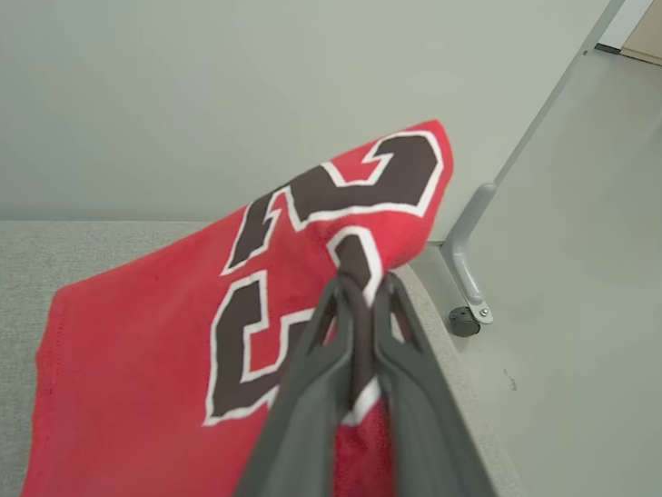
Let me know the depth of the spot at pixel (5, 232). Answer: Looks like 0.332 m.
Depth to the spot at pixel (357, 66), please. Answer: It's roughly 0.620 m from the lens.
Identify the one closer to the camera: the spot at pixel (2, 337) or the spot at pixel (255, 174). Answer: The spot at pixel (2, 337) is the nearer one.
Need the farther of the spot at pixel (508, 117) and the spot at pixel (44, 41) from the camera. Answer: Farther: the spot at pixel (508, 117)
